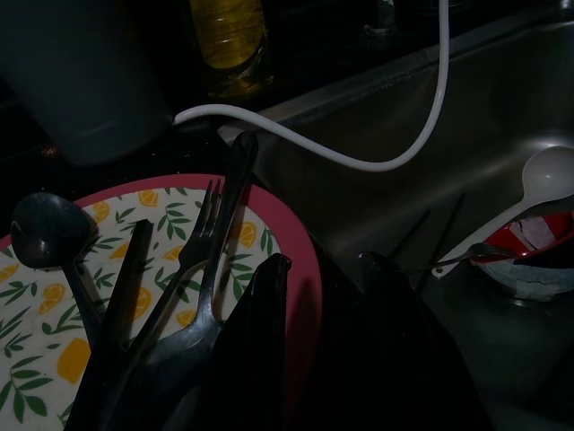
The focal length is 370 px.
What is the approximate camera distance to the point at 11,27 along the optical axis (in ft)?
0.79

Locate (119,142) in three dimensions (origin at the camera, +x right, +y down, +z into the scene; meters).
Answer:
(-0.142, -0.062, 0.303)

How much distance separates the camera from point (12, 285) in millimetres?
197

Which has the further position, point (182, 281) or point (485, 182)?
point (485, 182)

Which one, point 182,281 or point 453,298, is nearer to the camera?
point 182,281

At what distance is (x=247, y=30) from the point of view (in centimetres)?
37.0

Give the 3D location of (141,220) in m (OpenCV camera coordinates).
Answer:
(-0.086, 0.002, 0.211)

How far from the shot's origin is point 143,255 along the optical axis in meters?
0.19

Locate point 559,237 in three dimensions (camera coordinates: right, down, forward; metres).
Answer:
(0.314, 0.024, 0.414)

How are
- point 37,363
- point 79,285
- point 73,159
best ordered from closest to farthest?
point 37,363
point 79,285
point 73,159

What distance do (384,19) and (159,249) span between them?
1.305 feet

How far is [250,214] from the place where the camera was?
0.19 meters

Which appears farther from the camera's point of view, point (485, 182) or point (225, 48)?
point (485, 182)

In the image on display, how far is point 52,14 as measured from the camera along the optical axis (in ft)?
0.80

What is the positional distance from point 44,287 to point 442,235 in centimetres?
43.8

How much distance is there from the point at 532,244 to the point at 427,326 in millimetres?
439

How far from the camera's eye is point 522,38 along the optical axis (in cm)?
46.3

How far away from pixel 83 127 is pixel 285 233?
0.22 meters

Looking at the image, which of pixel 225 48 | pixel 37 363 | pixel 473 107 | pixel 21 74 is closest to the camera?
pixel 37 363

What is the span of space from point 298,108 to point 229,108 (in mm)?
78

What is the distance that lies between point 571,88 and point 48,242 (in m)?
0.62

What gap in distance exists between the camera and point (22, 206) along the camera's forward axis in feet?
0.71

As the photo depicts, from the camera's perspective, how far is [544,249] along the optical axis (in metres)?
0.34
